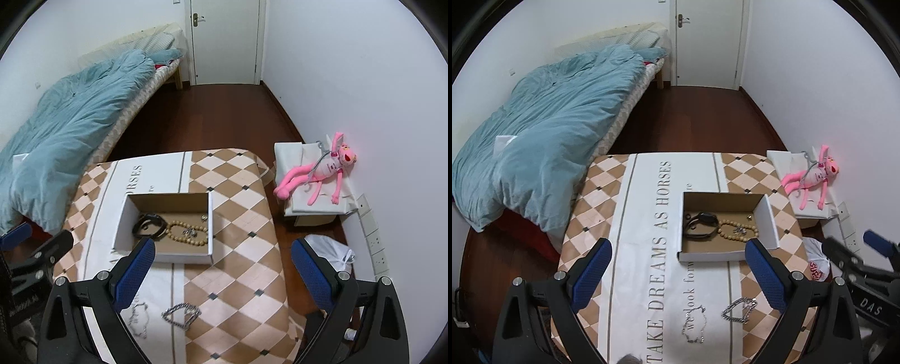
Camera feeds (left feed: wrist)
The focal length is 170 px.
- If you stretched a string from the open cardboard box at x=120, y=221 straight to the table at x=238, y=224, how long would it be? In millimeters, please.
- 235 mm
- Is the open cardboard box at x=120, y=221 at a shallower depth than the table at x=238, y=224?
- yes
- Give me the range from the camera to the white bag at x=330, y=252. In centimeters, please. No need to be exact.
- 56 cm
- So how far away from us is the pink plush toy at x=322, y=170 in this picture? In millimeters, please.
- 693 mm
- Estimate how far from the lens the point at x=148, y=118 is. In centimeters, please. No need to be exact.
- 147 cm
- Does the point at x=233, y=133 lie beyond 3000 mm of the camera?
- no
